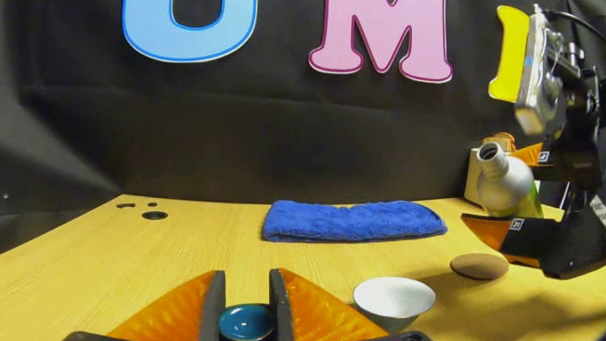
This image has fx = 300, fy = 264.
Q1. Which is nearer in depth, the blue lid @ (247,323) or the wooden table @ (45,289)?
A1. blue lid

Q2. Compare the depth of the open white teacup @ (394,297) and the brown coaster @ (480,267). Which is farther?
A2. brown coaster

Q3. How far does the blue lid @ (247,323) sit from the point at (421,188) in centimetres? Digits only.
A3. 74.4

